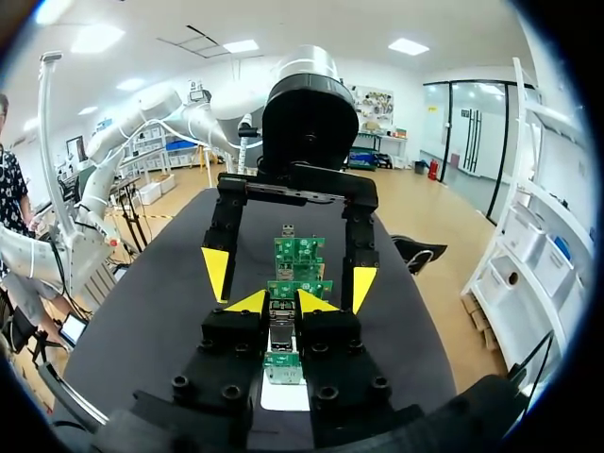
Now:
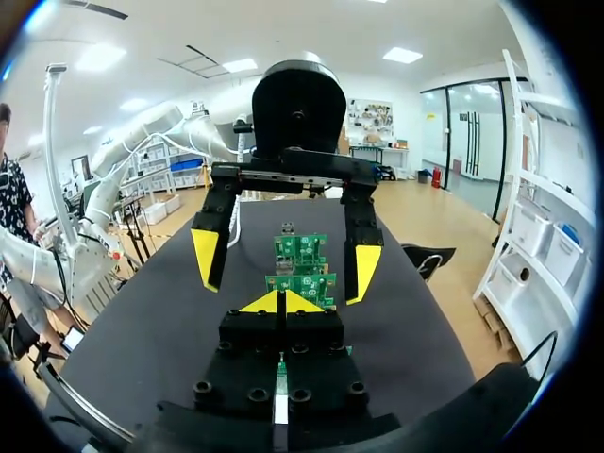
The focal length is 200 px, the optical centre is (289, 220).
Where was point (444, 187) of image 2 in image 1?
[440, 180]
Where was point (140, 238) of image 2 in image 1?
[135, 220]
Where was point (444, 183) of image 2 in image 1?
[440, 176]
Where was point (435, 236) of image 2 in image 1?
[427, 228]
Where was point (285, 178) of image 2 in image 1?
[290, 193]
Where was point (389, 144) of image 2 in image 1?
[388, 133]
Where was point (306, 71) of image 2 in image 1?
[320, 92]
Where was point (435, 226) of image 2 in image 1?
[429, 219]
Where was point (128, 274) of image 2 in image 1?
[124, 257]
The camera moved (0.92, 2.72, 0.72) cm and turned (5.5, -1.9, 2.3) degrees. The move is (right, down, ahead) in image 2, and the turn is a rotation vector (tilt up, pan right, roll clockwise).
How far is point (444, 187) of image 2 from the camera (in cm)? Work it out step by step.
Same point in image 1: (440, 180)
Lens distortion: too large to triangulate
Depth: about 330.7 cm
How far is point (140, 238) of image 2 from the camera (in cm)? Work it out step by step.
Same point in image 1: (135, 220)
Lens distortion: too large to triangulate
Depth: about 132.6 cm
